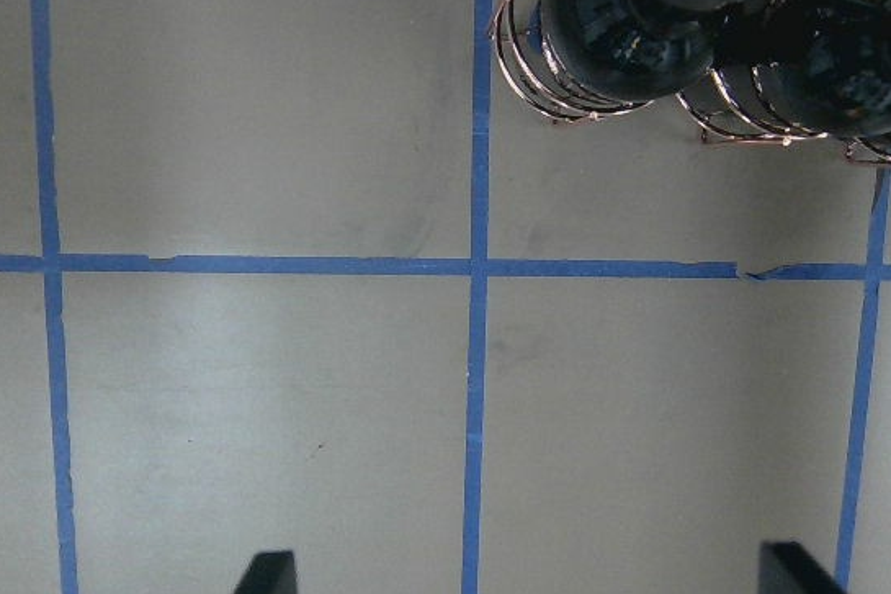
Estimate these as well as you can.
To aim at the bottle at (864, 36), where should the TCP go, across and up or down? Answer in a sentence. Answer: The horizontal and vertical correction to target the bottle at (864, 36) is 124 millimetres to the right and 133 millimetres up.
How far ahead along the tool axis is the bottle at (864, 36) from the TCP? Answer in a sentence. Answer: For the fingertips to be even with the bottle at (864, 36), the arm must advance 110 millimetres.
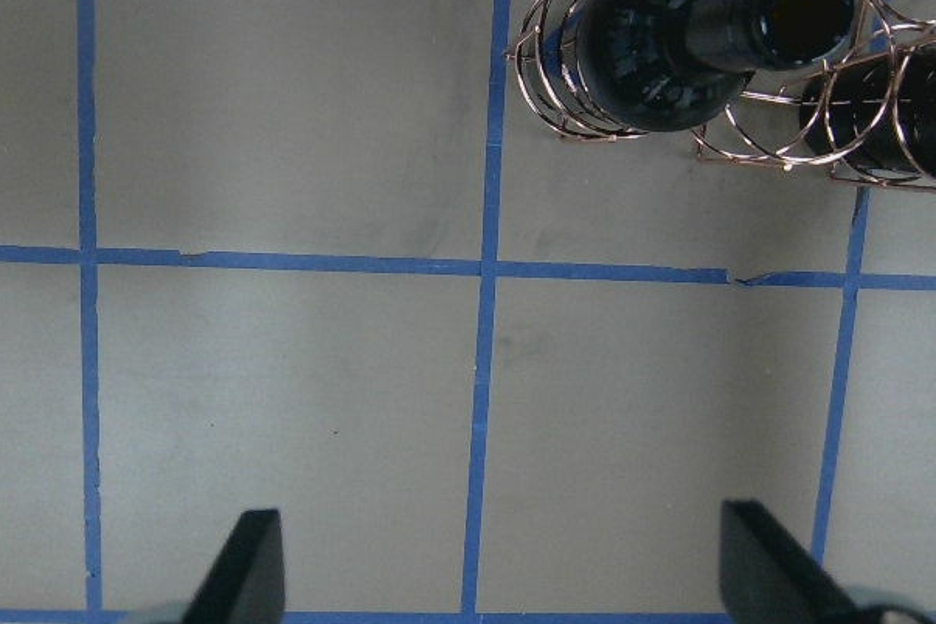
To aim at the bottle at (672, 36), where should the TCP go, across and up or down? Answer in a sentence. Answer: The horizontal and vertical correction to target the bottle at (672, 36) is 68 millimetres to the right and 126 millimetres up.
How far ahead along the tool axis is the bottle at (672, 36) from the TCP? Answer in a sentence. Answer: For the fingertips to be even with the bottle at (672, 36), the arm must advance 102 millimetres.
